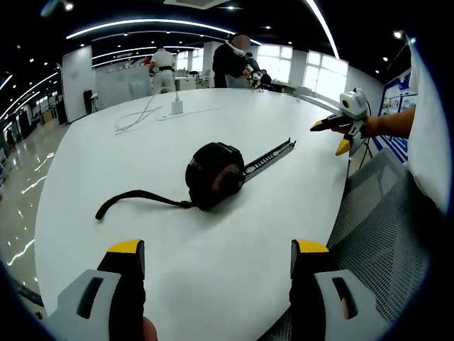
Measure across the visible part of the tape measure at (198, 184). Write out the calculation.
Physical size ≈ 6.6 cm
Edges: (188, 165), (211, 207)
Size in pixels = sqrt((211 - 188)^2 + (207 - 165)^2) = 48 px
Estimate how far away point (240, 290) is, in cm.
12.8
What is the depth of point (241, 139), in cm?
40.8
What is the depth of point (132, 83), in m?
0.81
